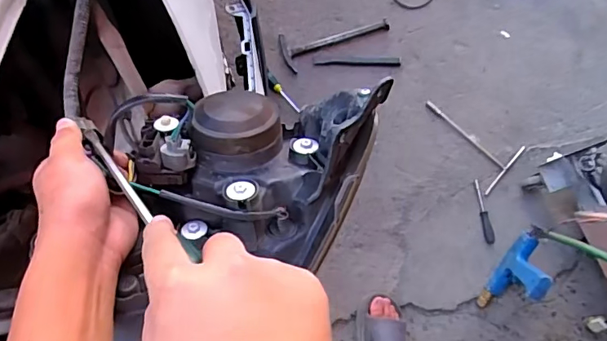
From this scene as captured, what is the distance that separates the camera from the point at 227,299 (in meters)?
0.224

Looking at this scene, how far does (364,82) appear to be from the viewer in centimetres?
132.1

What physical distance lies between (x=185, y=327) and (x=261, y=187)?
0.195m

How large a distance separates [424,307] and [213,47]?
2.818ft

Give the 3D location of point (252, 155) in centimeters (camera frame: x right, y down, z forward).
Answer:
(-4.3, -1.3, 40.9)

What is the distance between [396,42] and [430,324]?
0.772 metres

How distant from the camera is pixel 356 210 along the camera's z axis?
4.037 feet

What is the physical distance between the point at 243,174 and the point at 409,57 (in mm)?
1070

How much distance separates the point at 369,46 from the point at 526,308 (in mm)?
815

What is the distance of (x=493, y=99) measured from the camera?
1.354 meters

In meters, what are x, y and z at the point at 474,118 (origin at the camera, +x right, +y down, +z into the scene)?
(0.474, -0.144, 1.339)

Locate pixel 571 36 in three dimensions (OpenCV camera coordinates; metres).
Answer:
(0.786, -0.394, 1.416)

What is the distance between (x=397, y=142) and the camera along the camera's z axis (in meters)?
1.309

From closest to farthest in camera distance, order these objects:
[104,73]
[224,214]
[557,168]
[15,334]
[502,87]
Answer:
[15,334] < [224,214] < [104,73] < [557,168] < [502,87]

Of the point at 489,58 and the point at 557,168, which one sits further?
the point at 489,58

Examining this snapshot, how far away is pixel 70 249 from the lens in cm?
33.2

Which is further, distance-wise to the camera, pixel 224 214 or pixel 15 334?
pixel 224 214

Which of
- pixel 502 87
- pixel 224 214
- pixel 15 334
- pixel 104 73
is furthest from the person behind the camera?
pixel 502 87

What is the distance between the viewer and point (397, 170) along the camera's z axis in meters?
1.301

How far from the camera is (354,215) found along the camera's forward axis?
4.046ft

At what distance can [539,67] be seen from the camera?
4.560 feet

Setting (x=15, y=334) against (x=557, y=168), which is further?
(x=557, y=168)

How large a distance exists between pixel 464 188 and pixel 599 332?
0.469 metres
